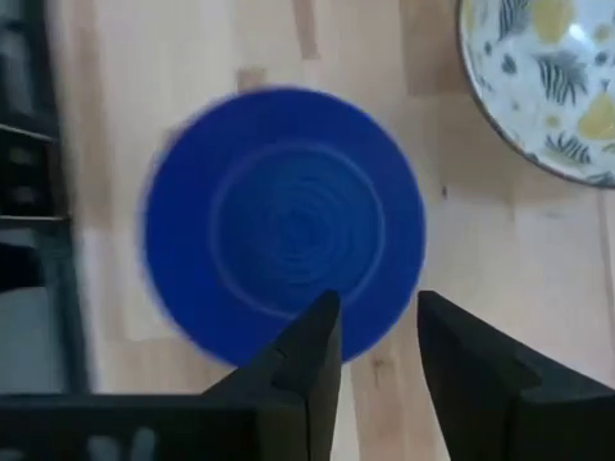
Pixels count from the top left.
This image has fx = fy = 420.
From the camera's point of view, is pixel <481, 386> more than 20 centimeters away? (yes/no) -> no
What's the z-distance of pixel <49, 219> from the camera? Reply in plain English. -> Seen from the camera, pixel <49, 219> lies at a depth of 21.9 centimeters.
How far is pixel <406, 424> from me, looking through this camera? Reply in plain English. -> The z-distance from the camera to pixel <406, 424> is 20.6 centimeters.
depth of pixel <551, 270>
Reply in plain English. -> From where the picture was taken, pixel <551, 270> is about 19.5 centimeters away.
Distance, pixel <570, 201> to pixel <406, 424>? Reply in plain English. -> The direct distance between pixel <570, 201> and pixel <406, 424> works out to 13.8 centimeters.
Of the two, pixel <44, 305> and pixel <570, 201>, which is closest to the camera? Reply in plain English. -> In the comparison between pixel <44, 305> and pixel <570, 201>, the closer to the camera is pixel <570, 201>.
